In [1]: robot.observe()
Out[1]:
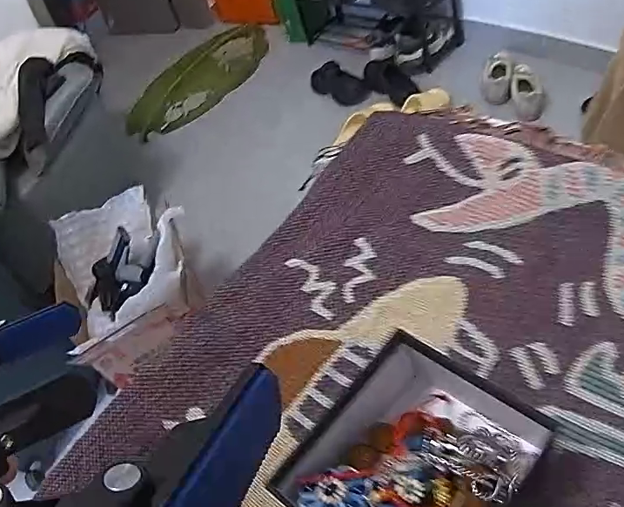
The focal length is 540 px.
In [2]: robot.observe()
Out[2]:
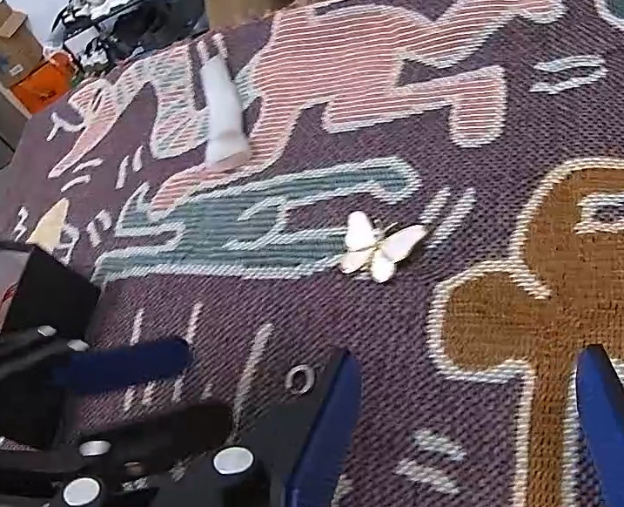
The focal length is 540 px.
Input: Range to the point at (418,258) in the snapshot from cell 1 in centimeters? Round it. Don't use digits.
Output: Thirty-nine centimetres
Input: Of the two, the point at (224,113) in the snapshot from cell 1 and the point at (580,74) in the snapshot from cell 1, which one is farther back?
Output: The point at (224,113) in the snapshot from cell 1
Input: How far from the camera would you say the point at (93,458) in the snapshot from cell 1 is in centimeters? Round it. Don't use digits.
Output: Thirty-six centimetres
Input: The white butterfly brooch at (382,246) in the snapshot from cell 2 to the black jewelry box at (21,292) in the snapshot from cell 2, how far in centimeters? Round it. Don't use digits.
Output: Twenty-two centimetres
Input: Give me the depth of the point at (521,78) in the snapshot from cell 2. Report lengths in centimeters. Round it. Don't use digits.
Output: Twenty-six centimetres
